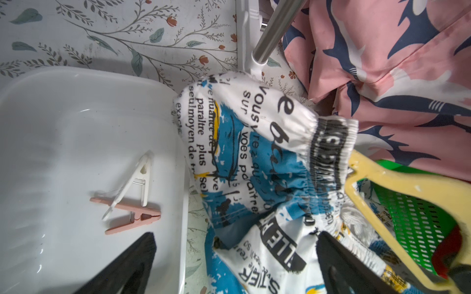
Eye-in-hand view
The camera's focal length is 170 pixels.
Query: So how far away from us is the white clothespin located at (141, 174) in this picture, in mm?
Result: 205 mm
Query: I'm aiming for the white tray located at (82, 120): left or right from here?
Result: left
Query: How far apart sideways are the gripper tips and the pink clothespin located at (146, 215), and in what direction, in mm?
Result: left: 111 mm
Query: What's the lateral misalignment of the white clothespin located at (141, 174) relative to the jaws, in mm?
Result: left: 116 mm
Query: wrist view, fingers at the white tray, up or down?
Result: up
